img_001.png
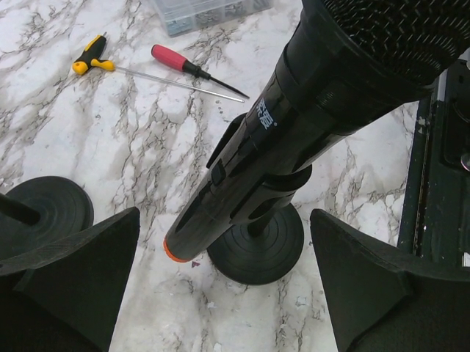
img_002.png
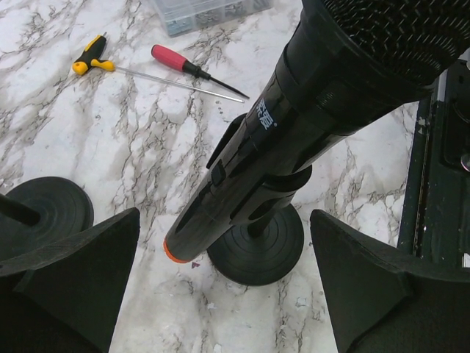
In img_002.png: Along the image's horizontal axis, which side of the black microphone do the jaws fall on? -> left
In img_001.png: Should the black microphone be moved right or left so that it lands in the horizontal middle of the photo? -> left
